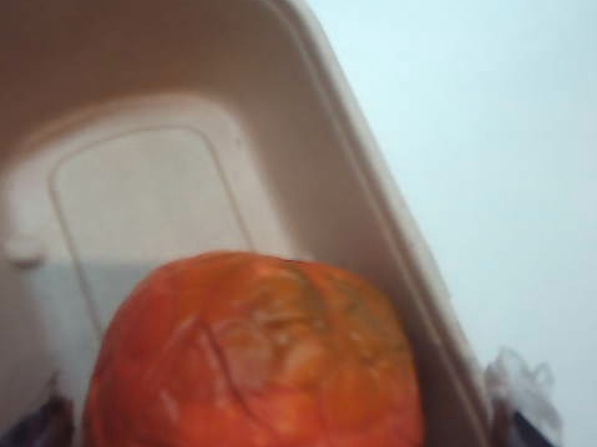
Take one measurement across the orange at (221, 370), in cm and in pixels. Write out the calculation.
Physical size ≈ 6.2 cm
Edges: (95, 370), (415, 370)
Apparent size = 415 − 95 = 320 px
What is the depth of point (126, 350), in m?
0.103
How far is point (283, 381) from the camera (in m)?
0.095
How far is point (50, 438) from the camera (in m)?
0.084
